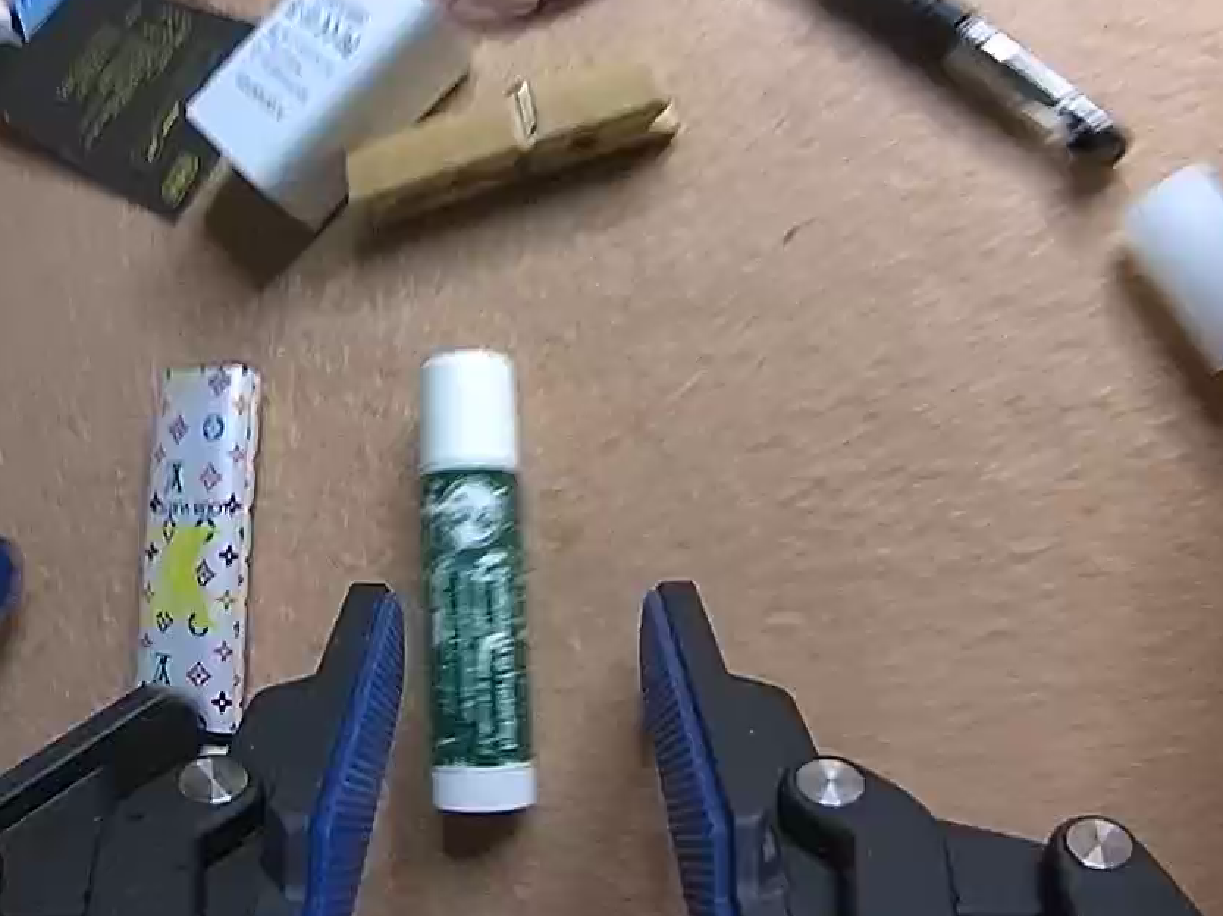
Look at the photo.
With the gripper opened to 3cm, will the white cap @ (469,427) fit between the fingers? (yes/no)
yes
How far away from the viewer does the white cap @ (469,427) sit? Tell me briefly.
13.8cm, roughly.
